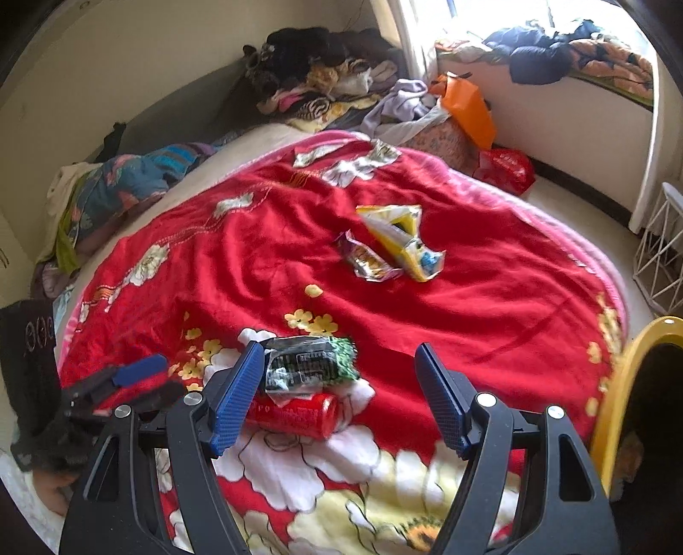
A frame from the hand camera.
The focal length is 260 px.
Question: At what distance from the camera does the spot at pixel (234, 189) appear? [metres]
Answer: 0.584 meters.

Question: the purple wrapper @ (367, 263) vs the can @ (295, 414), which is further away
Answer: My answer is the purple wrapper.

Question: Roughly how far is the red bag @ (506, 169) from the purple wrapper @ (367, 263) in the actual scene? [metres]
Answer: Roughly 1.289 meters.

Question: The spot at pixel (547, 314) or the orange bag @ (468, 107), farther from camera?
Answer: The orange bag @ (468, 107) lies farther out.

